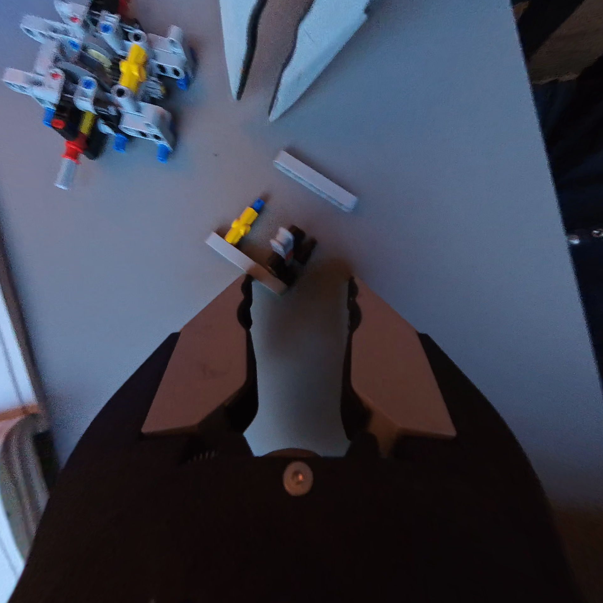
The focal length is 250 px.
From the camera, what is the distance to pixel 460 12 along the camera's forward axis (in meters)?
0.165

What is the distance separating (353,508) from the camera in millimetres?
46

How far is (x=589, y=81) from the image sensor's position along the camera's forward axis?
0.259 m

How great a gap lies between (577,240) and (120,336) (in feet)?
1.109

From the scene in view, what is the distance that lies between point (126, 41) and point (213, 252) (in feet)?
0.399

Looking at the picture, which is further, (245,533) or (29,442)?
(29,442)

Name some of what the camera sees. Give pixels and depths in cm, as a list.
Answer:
- grey beam (242, 260): 15.0 cm

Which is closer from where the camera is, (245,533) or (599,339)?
(245,533)

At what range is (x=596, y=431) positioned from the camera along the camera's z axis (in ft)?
0.519

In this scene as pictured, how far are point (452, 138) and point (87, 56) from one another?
0.213 m

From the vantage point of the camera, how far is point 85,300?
0.491 ft

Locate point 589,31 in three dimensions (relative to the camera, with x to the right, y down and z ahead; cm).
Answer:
(100.9, -94.8, 89.0)

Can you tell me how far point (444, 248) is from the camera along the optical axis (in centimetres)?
16.0

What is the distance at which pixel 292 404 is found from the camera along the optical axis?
6.01 inches

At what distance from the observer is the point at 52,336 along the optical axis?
0.486 feet

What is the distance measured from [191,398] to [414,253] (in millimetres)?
146

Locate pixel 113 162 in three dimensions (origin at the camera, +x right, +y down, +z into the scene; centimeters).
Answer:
(-11.4, -8.4, 15.3)

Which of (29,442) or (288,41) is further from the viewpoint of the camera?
(288,41)
